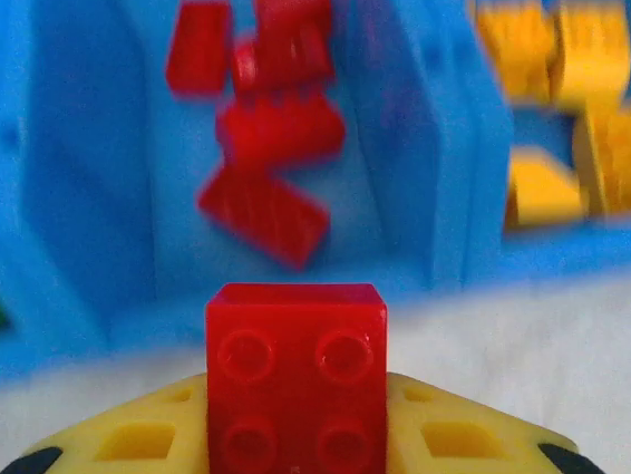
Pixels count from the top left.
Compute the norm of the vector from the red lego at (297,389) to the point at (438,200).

The red lego at (297,389) and the point at (438,200) sit about 92 mm from each other.

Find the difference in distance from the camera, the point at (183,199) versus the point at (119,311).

The point at (183,199) is more remote from the camera than the point at (119,311) by 68 mm.

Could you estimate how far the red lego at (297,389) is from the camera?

The depth of the red lego at (297,389) is 72 mm.

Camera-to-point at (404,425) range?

The distance from the camera to the point at (404,425) is 70 mm.

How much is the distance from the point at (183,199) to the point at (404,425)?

The distance of the point at (183,199) from the point at (404,425) is about 207 mm.

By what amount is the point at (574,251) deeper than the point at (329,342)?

Compared with the point at (329,342), the point at (574,251) is farther from the lens by 106 mm.

